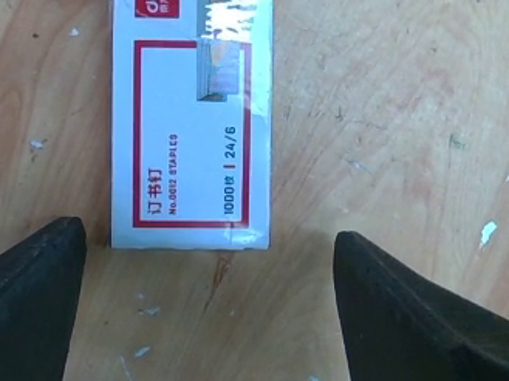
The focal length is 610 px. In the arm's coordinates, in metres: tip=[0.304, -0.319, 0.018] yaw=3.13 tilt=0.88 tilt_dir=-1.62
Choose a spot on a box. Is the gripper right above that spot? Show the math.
Box: at (192, 118)
Going straight down, the gripper lands at: (205, 238)
Error right in the picture ≈ -0.003 m
Error up in the picture ≈ 0.029 m
Picture right, in the arm's axes = (cos(yaw), sin(yaw)) = (cos(3.13), sin(3.13)) = (-1.000, 0.012)
Picture up, in the arm's axes = (-sin(yaw), cos(yaw)) = (-0.012, -1.000)
Move = error right * picture right + error up * picture up = -0.003 * (-1.000, 0.012) + 0.029 * (-0.012, -1.000) = (0.003, -0.029) m
Target = tip + move = (0.304, -0.319) + (0.003, -0.029) = (0.307, -0.348) m
Length of the move = sqrt(0.003^2 + (-0.029)^2) = 0.029 m
Lined up (within 0.02 m)? 0.029 >= 0.02, so no
